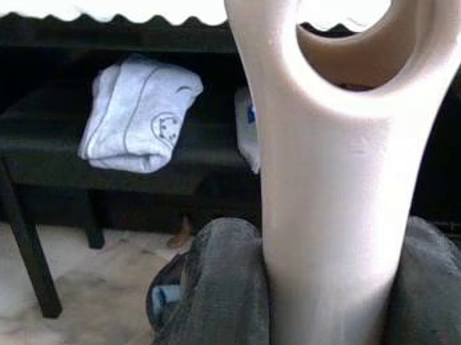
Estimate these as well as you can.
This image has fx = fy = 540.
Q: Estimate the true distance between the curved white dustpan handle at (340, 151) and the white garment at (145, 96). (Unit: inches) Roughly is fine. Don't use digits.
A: Thirty-five inches.
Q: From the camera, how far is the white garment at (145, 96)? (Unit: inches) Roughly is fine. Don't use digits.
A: Thirty-five inches.
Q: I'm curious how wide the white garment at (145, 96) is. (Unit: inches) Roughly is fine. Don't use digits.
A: Six inches.
